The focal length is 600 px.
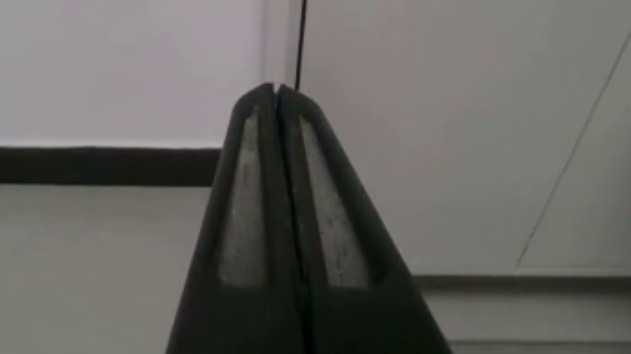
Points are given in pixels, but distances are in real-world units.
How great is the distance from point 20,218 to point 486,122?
1.832 ft

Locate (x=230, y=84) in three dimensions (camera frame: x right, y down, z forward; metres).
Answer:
(-0.103, -0.111, 0.698)

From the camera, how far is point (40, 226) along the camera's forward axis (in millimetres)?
706

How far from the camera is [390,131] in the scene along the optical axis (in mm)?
456

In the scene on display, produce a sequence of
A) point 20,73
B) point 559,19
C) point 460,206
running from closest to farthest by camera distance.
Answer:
point 559,19 → point 460,206 → point 20,73

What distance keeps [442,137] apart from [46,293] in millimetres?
469

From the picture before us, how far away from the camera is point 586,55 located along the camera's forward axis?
432 mm

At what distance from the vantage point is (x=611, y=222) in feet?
1.854

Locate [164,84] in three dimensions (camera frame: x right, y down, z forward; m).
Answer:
(-0.180, -0.110, 0.684)

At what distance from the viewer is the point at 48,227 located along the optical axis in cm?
70.5

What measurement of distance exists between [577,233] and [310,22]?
13.19 inches

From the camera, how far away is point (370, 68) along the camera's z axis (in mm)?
413

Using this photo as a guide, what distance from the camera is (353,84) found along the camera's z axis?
0.420 meters

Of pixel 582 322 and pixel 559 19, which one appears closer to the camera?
pixel 559 19

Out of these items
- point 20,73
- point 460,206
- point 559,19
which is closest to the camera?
point 559,19

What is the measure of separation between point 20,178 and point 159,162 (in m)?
0.183

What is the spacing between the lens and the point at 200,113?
28.41 inches

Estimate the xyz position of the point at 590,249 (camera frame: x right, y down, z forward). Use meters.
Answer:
(0.247, 0.065, 0.593)

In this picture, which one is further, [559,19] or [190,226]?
[190,226]

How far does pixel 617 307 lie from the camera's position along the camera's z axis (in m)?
0.734

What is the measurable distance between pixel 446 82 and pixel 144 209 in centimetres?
45.4

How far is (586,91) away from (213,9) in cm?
37.0

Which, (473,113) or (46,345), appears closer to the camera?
(473,113)
